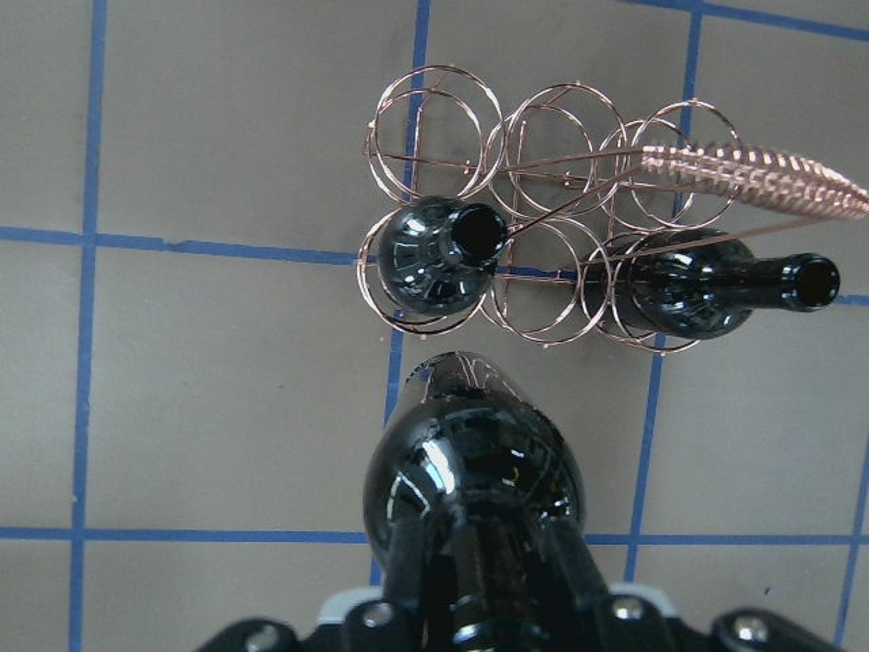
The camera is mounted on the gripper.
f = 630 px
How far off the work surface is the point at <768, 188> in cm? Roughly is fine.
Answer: It's 32 centimetres up.
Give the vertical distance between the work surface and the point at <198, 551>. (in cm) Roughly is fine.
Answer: Its height is 0 centimetres.
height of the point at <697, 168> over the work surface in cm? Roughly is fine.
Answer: Its height is 32 centimetres.
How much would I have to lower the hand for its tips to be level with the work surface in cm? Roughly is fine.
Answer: I'd estimate 38 centimetres.
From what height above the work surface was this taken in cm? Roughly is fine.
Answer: The camera is at 53 centimetres.
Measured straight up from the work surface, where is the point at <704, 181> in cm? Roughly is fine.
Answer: It's 32 centimetres up.
